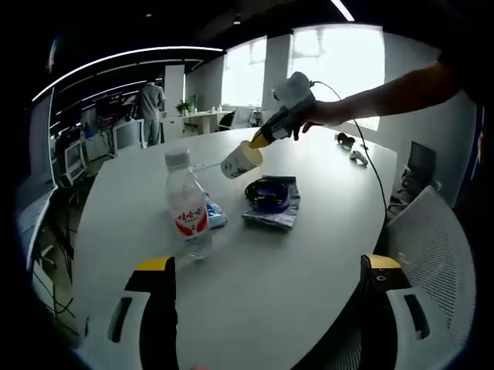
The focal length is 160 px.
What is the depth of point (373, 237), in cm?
29.7
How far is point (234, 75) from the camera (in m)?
3.51
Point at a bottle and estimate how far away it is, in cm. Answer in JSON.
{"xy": [186, 196], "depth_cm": 18.6}
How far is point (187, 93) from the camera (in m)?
5.39
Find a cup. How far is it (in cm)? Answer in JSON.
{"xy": [244, 158], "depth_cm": 33.4}
